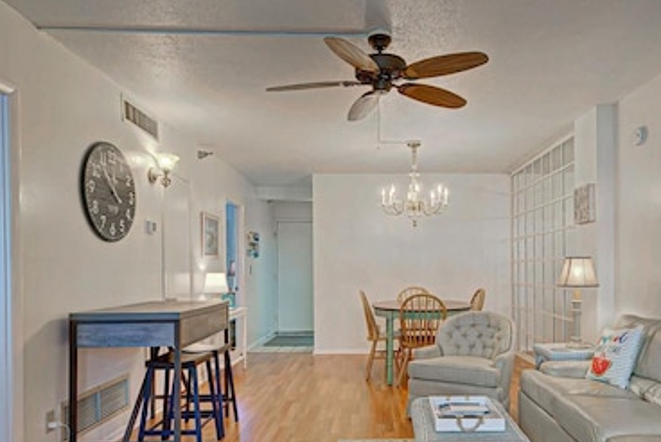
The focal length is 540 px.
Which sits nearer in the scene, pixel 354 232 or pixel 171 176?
pixel 171 176

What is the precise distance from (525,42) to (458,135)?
2.27m

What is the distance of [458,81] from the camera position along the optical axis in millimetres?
3863

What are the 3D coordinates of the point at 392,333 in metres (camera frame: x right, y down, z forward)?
(0.66, 1.17, 5.51)

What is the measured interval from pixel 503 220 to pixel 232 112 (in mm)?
4390

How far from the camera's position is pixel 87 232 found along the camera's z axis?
3.62m

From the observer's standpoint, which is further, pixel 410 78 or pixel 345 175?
pixel 345 175

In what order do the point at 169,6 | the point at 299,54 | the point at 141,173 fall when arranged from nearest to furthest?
the point at 169,6
the point at 299,54
the point at 141,173

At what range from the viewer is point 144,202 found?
450 centimetres

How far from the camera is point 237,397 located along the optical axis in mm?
5037

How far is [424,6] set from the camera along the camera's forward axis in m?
2.73

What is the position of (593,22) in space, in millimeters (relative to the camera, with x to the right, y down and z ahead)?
(1418, -1059, 2863)

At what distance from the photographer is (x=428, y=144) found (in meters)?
5.81

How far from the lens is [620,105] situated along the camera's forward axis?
4.27 meters

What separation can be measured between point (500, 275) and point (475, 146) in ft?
7.64

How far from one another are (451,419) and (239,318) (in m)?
4.78

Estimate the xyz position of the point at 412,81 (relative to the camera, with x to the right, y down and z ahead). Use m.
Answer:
(0.50, -0.83, 3.30)

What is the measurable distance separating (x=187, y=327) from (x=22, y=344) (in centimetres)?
85

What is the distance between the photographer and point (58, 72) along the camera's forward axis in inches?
134

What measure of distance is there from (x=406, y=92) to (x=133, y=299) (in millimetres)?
2584

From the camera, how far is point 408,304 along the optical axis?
538 centimetres

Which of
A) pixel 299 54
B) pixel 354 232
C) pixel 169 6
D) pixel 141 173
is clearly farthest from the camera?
pixel 354 232
